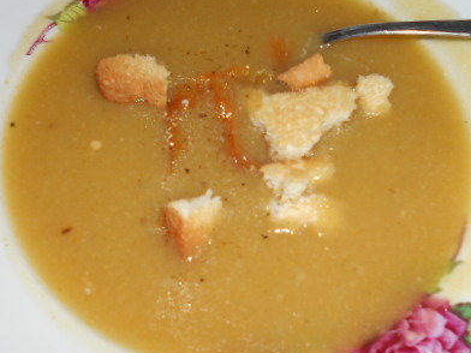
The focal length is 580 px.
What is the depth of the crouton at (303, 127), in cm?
20.7
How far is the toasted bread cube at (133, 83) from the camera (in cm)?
21.0
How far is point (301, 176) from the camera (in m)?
0.190
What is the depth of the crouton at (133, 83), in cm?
21.0
